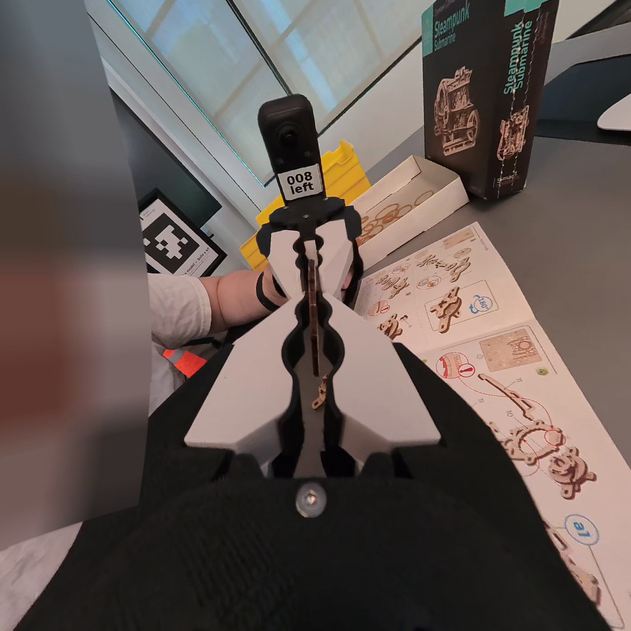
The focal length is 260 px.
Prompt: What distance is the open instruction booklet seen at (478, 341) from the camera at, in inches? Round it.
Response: Roughly 7 in.

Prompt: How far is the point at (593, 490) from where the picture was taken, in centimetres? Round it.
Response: The camera is 11 cm from the point at (593, 490).

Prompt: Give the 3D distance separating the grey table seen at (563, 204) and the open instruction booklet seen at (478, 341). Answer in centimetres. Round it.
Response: Somewhere around 15 cm.

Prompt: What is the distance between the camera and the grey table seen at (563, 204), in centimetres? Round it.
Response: The camera is 22 cm from the grey table seen at (563, 204).

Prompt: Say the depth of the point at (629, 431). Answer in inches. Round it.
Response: I'd estimate 5 in.

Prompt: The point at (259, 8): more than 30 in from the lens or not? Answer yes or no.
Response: yes

